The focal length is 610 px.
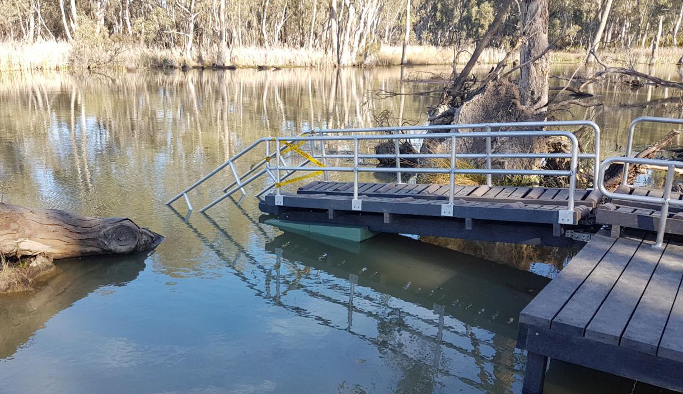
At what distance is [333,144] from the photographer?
15.7 m

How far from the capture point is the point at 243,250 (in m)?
8.05

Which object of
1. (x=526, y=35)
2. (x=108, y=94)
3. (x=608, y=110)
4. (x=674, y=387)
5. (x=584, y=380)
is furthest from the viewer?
(x=108, y=94)

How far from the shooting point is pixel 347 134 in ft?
58.2

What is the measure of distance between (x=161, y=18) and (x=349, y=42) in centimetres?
1731

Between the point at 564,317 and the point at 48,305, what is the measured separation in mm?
5009

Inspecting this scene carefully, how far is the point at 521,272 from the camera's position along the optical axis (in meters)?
7.19

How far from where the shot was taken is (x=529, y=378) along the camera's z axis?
4.38 meters

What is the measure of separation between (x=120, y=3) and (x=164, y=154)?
47756mm

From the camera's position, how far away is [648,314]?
163 inches

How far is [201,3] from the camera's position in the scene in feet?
176

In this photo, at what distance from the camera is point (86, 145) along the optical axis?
14.8 meters

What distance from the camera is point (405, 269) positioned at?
289 inches

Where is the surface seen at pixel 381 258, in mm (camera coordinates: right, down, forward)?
(505, 773, 7734)

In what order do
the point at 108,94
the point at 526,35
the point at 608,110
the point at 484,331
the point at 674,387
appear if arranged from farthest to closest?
the point at 108,94 > the point at 608,110 > the point at 526,35 > the point at 484,331 > the point at 674,387

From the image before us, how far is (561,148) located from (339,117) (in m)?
11.2

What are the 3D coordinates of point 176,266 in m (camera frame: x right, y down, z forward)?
(-1.99, 0.84, 7.36)

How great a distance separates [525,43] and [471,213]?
588 cm

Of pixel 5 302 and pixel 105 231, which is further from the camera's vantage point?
pixel 105 231

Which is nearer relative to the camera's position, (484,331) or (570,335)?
(570,335)

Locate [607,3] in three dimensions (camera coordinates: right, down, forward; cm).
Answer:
(718, -524, 1658)

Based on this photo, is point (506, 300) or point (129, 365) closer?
point (129, 365)

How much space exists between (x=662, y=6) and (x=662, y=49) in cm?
474
